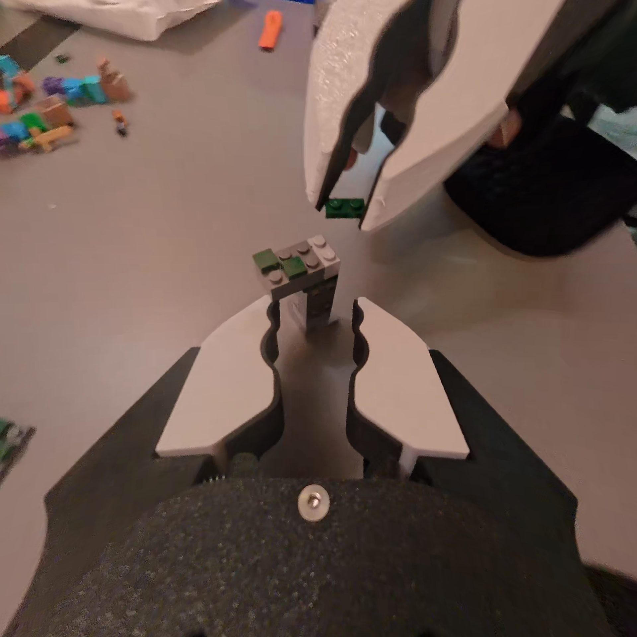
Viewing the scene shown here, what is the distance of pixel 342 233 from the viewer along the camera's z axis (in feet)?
0.674

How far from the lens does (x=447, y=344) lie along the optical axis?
0.172 m

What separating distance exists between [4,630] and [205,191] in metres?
0.248

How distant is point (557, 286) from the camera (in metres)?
0.200

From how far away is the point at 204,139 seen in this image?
0.238m

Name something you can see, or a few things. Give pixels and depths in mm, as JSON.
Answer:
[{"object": "small tower", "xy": [300, 275], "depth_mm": 103}, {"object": "dark green plate", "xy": [344, 208], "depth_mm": 107}]

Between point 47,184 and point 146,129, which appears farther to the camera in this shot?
point 146,129

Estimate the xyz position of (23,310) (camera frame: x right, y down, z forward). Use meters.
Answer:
(-0.175, -0.005, 0.159)

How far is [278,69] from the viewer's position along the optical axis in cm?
29.8

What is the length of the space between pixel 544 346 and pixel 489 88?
0.163 meters

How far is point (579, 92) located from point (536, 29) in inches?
33.41

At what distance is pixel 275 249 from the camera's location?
0.635 feet

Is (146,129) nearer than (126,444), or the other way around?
(126,444)

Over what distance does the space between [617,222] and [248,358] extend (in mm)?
329

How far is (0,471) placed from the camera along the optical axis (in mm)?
123

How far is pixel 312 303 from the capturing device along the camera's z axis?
12.7 centimetres

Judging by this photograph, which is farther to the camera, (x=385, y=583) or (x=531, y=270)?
(x=531, y=270)

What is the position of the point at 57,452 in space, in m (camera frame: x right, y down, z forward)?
(-0.127, 0.065, 0.130)
